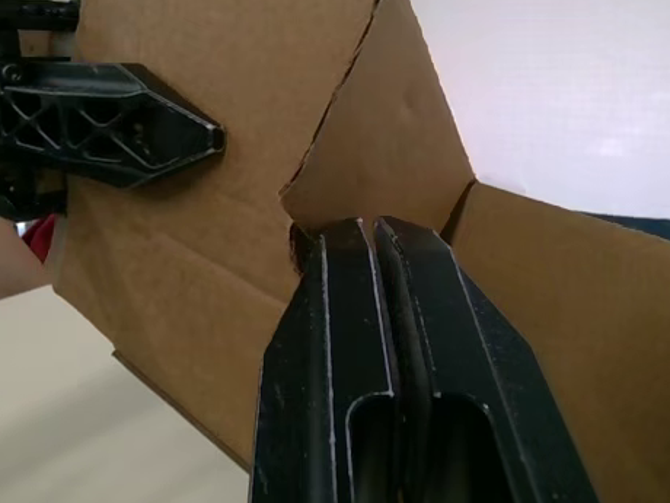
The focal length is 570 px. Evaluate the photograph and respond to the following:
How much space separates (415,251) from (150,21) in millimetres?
85

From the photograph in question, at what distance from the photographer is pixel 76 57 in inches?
5.74

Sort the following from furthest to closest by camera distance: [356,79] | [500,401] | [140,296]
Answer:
[140,296], [356,79], [500,401]

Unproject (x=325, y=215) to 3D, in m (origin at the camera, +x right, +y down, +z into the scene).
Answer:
(-0.002, -0.007, 0.106)

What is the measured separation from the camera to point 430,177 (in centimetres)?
12.4

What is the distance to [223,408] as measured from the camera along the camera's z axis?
12.4cm

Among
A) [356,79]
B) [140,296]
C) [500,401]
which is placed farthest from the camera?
[140,296]

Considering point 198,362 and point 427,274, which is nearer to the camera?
point 427,274

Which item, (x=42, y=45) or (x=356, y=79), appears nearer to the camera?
(x=356, y=79)

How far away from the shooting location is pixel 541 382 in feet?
0.21

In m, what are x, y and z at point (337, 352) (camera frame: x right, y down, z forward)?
(0.000, 0.011, 0.063)

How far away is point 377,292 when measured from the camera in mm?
73

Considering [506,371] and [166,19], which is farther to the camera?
[166,19]

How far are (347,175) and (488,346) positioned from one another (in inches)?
1.95

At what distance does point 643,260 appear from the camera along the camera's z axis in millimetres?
102

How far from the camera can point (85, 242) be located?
0.16 metres

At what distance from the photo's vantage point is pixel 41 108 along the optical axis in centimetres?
13.1

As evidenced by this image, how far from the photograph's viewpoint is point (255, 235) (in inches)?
4.33

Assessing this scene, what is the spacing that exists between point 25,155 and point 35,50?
0.099 feet

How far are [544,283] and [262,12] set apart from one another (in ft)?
0.25

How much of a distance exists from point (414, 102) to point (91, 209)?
93 mm

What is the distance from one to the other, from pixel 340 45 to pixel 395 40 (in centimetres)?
1.0

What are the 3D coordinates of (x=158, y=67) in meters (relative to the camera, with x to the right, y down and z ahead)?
(-0.040, -0.041, 0.124)
